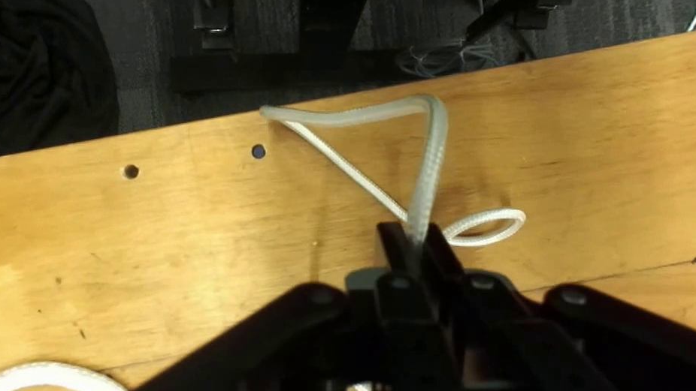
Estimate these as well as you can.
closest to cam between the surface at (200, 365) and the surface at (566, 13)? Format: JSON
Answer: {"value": "surface at (200, 365)"}
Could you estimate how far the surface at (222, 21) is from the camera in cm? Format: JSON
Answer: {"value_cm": 35.2}
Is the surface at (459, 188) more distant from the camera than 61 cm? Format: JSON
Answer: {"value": false}
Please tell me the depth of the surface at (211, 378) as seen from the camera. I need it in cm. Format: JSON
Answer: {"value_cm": 9.4}
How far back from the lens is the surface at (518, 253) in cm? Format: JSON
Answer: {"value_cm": 36.3}
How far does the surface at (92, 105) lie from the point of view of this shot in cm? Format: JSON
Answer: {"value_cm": 124.6}
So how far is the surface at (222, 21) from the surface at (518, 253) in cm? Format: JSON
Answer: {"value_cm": 24.4}
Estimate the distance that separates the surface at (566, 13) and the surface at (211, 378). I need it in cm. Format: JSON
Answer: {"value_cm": 129.5}
